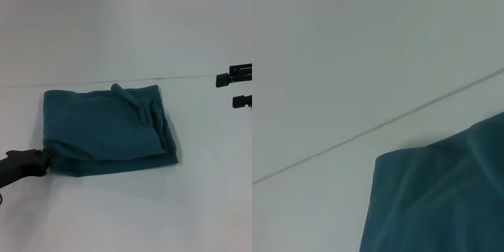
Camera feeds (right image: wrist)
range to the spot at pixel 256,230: 79.3 cm
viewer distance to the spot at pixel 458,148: 52.4 cm
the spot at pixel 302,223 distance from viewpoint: 70.5 cm
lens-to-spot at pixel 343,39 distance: 74.6 cm
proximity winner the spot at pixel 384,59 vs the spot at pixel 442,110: the spot at pixel 442,110
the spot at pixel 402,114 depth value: 61.0 cm
